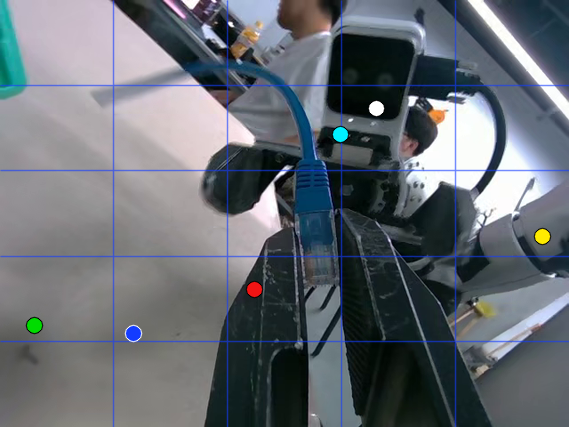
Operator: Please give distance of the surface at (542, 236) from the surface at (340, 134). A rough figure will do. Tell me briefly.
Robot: About 0.22 metres.
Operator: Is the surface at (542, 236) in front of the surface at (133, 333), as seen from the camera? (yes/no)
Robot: No
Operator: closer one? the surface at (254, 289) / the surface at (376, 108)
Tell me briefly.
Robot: Closer: the surface at (254, 289)
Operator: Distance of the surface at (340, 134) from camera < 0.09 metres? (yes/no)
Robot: No
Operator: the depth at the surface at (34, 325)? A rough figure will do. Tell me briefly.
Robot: It's roughly 0.13 metres from the lens.
